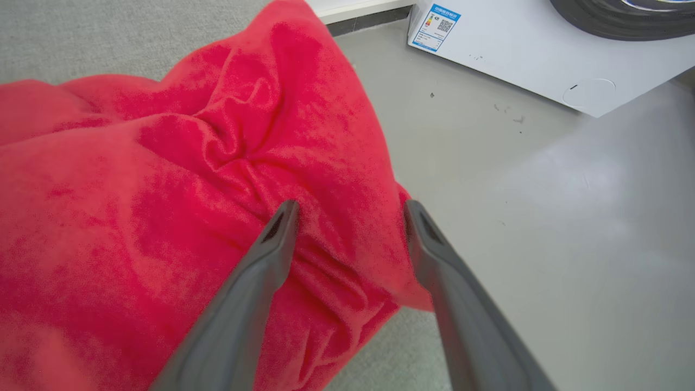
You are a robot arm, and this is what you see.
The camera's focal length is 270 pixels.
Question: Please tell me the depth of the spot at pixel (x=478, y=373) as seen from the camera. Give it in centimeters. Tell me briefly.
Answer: From the lens, the spot at pixel (x=478, y=373) is about 5.3 centimetres away.

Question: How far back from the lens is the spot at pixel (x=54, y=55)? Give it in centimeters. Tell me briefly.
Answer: The distance from the camera to the spot at pixel (x=54, y=55) is 13.7 centimetres.

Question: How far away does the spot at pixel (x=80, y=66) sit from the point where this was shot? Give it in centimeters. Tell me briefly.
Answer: The range from the camera to the spot at pixel (x=80, y=66) is 13.6 centimetres.

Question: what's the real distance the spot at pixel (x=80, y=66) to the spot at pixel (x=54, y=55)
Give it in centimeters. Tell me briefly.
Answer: distance from the spot at pixel (x=80, y=66) to the spot at pixel (x=54, y=55) is roughly 2.0 centimetres

